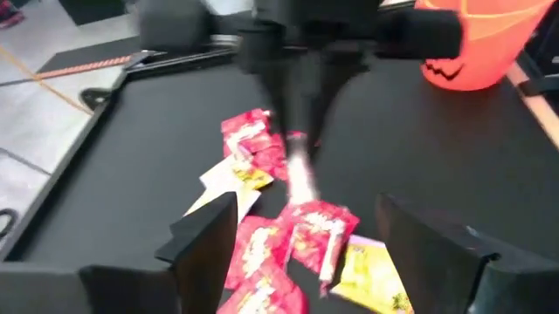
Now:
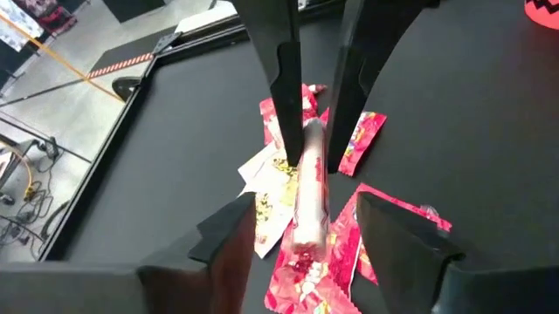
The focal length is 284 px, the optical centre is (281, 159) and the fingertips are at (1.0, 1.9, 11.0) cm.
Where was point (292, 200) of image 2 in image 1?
[245, 202]
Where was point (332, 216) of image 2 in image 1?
[273, 214]
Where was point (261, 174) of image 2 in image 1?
[220, 180]
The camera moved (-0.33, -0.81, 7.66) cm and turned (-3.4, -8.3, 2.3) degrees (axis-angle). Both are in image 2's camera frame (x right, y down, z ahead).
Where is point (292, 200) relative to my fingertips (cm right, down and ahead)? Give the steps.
Match in image 1: (245, 202)
Lens distortion: small
With the camera's turn undone = (245, 202) rotated by (3.4, 8.3, -2.3) degrees = (288, 185)
Parallax in y = 185 - 200 = -15 px
Pixels from centre = 185 - 159 = 26 px
Depth = (focal length * move down - pixels from centre * move ahead) / parallax = (284 * (-0.81) - 26 * 7.66) / (-15) = (-230.04 - 199.16) / (-15) = -429.2 / (-15) = 28.6 cm
Right of the camera = (x - centre x) * depth / focal length = (292 - 281) * 28.6 / 284 = 1.1 cm
Down from the camera = (y - centre y) * depth / focal length = (200 - 159) * 28.6 / 284 = 4.1 cm
From the fingertips = (right, down, depth) - fingertips = (1.1, 4.1, 28.6) - (1.0, 1.9, 11.0) = (0.1, 2.2, 17.6) cm
If I closed now, would that point be between the fingertips? no
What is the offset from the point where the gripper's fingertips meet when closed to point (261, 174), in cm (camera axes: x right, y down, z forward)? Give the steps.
Match in image 1: (220, 180)
Lens distortion: small, but there's too little parallax to triangulate reliably
Depth by eye: about 31.2 cm
Right of the camera = (x - centre x) * depth / focal length = (261 - 281) * 31.2 / 284 = -2.2 cm
Down from the camera = (y - centre y) * depth / focal length = (174 - 159) * 31.2 / 284 = 1.6 cm
From the fingertips = (right, down, depth) - fingertips = (-2.2, 1.6, 31.2) - (1.0, 1.9, 11.0) = (-3.2, -0.3, 20.2) cm
If I closed now, would that point be between the fingertips? no
